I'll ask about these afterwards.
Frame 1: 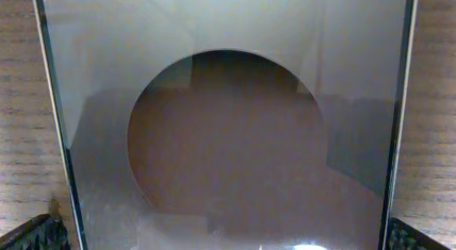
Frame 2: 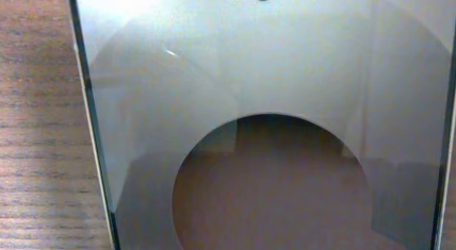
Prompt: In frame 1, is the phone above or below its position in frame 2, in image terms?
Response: above

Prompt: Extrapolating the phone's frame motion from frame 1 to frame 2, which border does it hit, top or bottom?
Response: bottom

